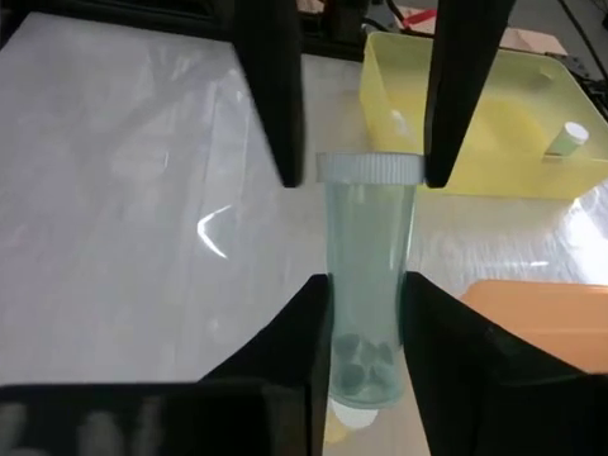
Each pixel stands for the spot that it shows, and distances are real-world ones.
The spot at (316, 408) is how far from the spot at (440, 403)? Answer: about 0.025 m
From where this photo was taken, how far away is the spot at (346, 118)? Answer: about 0.463 m
Work out how far the spot at (100, 174) is from the camera's viewpoint. Answer: about 0.367 m
